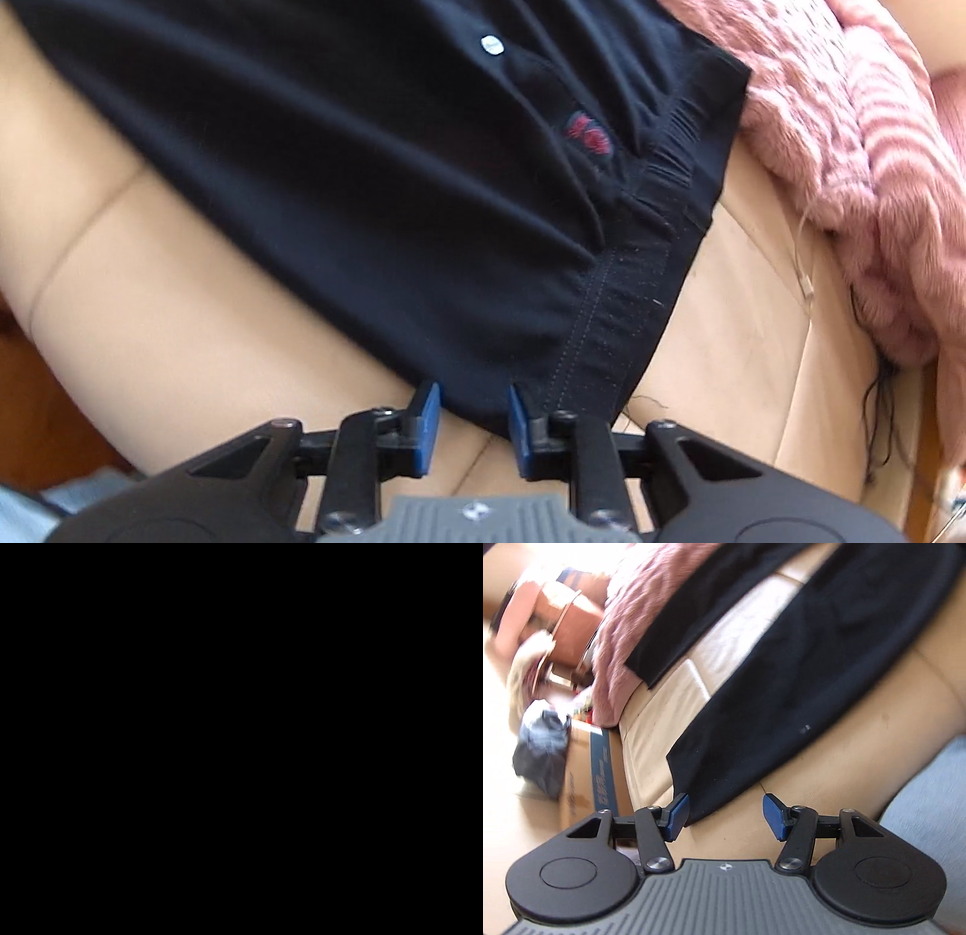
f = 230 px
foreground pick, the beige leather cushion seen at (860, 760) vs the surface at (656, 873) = the surface at (656, 873)
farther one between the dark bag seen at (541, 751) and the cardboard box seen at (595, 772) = the cardboard box
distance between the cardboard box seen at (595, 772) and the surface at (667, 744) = 881 mm
